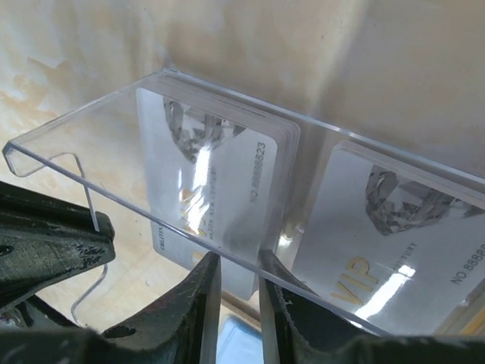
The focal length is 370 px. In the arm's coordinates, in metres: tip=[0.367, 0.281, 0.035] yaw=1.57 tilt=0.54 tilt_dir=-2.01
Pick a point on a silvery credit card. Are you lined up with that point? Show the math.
Silvery credit card: at (403, 246)
Spot straight below the gripper: (243, 253)
Error right in the picture ≈ 0.055 m
Error up in the picture ≈ 0.023 m
Picture right, in the arm's axes = (cos(yaw), sin(yaw)) = (cos(1.57), sin(1.57)) = (0.001, 1.000)
Picture up, in the arm's axes = (-sin(yaw), cos(yaw)) = (-1.000, 0.001)
Move = error right × picture right + error up × picture up = 0.055 × (0.001, 1.000) + 0.023 × (-1.000, 0.001) = (-0.023, 0.055) m
Target = tip + move = (0.367, 0.281) + (-0.023, 0.055) = (0.344, 0.336) m
Distance to move = √((-0.023)² + 0.055²) = 0.060 m
Lined up (within 0.02 m)? 0.060 ≥ 0.02, so no
